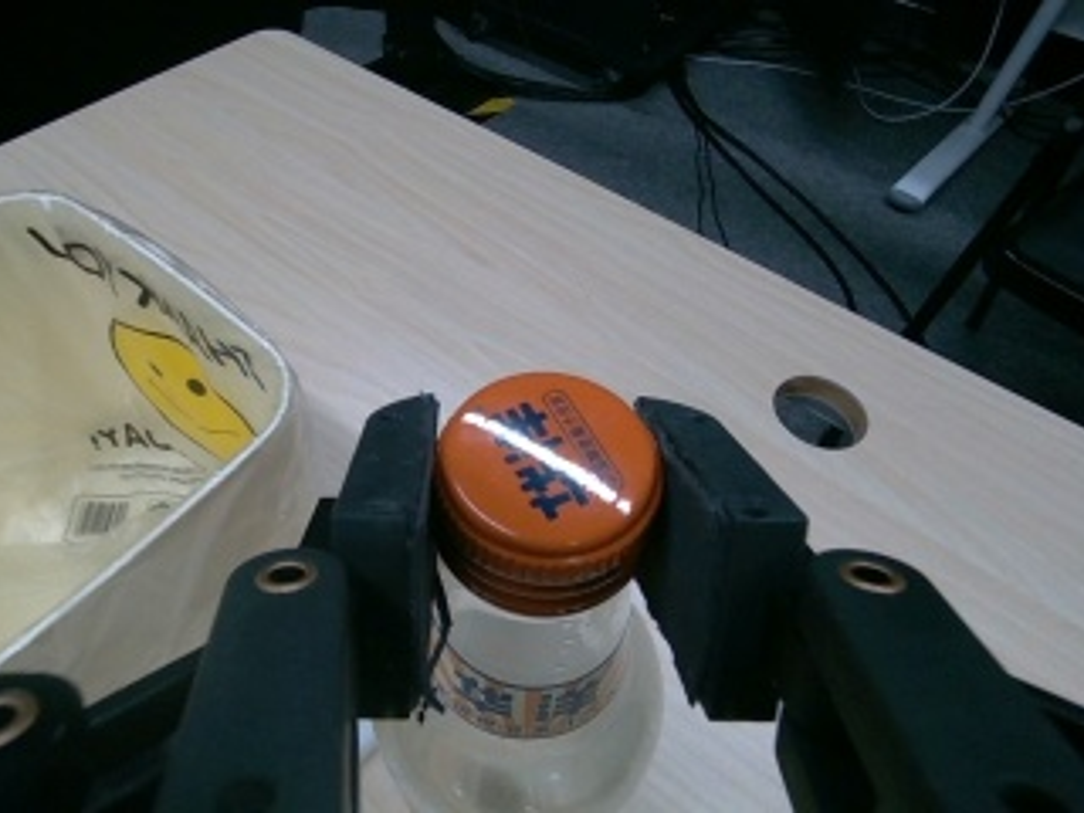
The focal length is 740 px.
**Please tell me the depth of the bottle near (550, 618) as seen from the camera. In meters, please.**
~0.087 meters

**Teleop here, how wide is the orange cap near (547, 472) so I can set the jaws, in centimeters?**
~2.5 centimeters

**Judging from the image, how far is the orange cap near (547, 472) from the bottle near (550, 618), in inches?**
~0.7 inches

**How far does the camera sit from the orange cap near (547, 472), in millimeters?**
~87 millimeters

